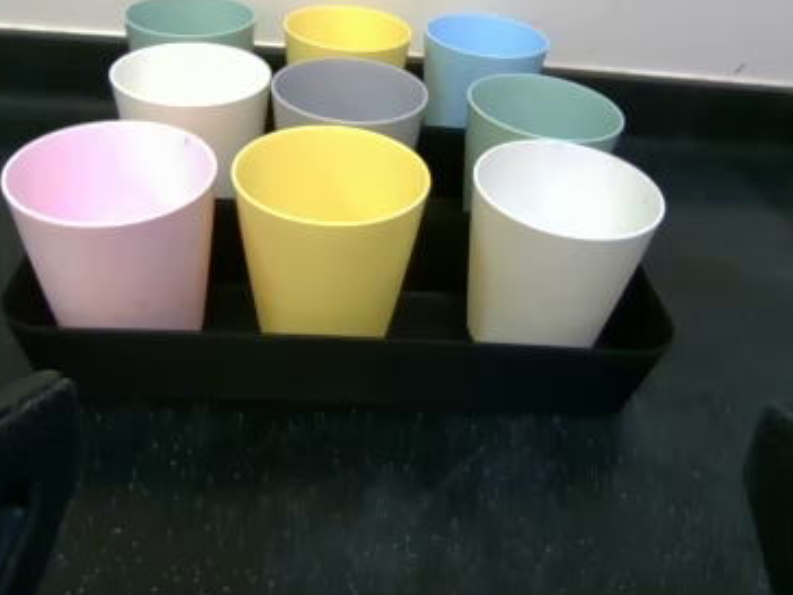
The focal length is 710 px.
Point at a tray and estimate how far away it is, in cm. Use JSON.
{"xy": [420, 368], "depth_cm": 26.5}
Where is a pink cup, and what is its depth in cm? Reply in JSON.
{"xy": [111, 181], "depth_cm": 27.8}
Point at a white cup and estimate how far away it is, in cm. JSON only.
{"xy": [563, 205], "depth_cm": 31.0}
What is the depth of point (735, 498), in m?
0.266
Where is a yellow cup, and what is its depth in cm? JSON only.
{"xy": [333, 181], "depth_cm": 30.1}
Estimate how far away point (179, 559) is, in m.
0.226
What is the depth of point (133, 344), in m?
0.252
